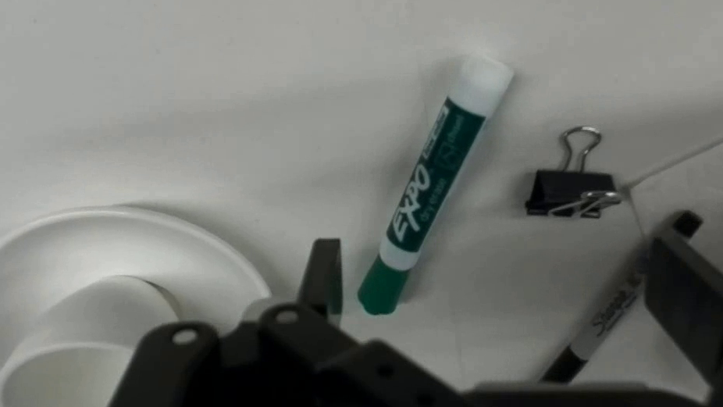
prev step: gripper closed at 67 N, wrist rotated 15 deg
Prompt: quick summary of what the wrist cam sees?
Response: A green Expo dry erase marker, a binder clip, a Sharpie and a cup on a saucer lie on a pale surface, with dark gripper parts along the bottom and right edges.

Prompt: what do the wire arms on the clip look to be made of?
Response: Shiny metal, probably steel

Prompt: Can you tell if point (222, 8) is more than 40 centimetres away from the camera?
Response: no

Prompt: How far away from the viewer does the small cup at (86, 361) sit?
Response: Depth: 22.6 centimetres.

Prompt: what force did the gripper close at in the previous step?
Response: The gripper closed at 67 N.

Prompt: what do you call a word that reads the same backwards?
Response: A palindrome

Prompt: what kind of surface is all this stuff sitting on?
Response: Plain white or light grey surface

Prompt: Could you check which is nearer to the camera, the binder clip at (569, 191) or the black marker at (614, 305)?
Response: Pretty sure it's the binder clip.

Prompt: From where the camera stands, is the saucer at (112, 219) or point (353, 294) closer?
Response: It's the saucer at (112, 219).

